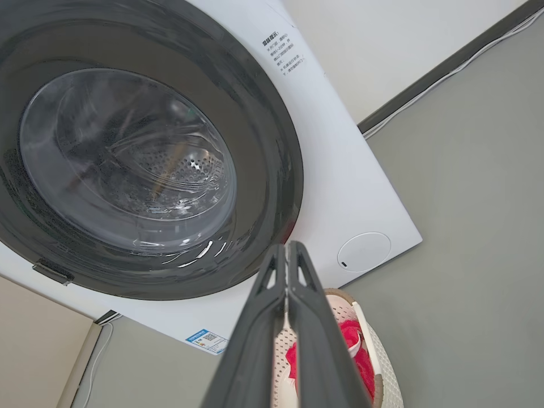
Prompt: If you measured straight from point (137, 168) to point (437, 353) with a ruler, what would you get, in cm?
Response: 59.2 cm

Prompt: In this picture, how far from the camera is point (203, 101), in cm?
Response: 37.3 cm

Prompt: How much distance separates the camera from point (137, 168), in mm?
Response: 486 mm

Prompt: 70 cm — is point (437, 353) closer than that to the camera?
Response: yep

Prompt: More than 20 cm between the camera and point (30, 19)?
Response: yep

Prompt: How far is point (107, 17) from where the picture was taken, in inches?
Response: 12.6 in

